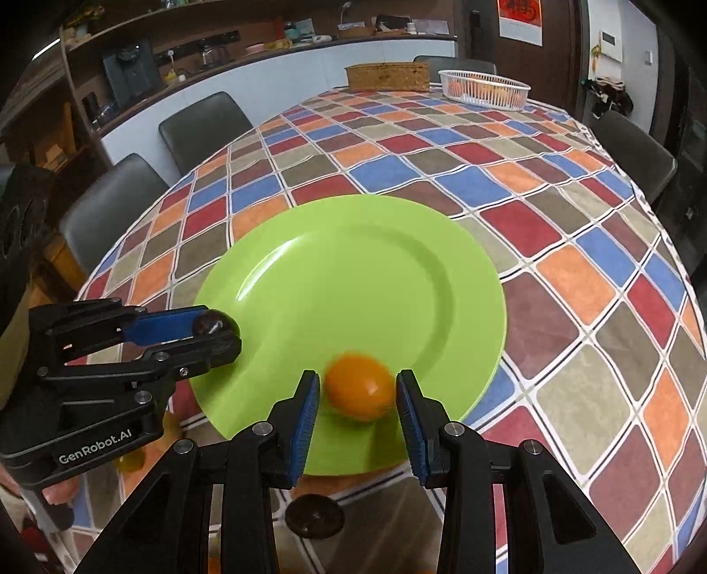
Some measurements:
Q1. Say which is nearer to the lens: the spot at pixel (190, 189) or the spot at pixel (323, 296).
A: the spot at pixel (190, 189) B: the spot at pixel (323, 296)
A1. B

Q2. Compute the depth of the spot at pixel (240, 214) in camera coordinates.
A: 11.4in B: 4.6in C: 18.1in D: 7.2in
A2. A

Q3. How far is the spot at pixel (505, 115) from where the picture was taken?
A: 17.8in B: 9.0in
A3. A

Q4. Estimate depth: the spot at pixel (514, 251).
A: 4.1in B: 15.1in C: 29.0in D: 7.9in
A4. D

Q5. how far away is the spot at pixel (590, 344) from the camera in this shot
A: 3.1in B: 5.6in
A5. B

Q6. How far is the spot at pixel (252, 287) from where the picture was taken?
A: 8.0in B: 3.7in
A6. A

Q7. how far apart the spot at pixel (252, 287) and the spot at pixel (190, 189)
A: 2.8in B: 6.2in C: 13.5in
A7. C

